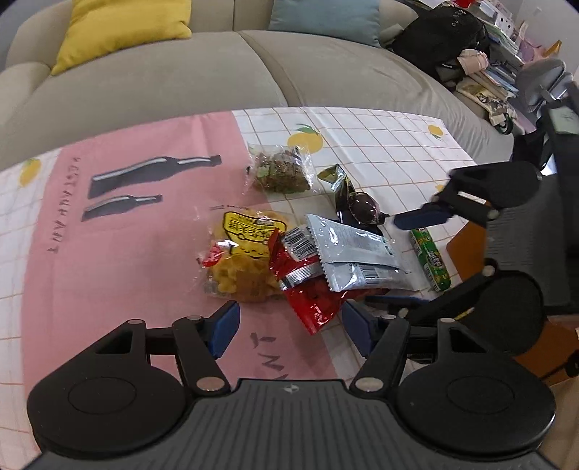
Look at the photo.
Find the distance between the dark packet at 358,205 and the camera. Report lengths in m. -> about 0.266m
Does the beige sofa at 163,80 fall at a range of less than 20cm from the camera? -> nope
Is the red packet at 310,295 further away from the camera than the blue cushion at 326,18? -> nope
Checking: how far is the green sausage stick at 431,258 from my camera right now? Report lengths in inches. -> about 10.2in
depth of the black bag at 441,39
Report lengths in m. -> about 0.683m
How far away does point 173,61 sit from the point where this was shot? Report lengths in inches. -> about 18.2in
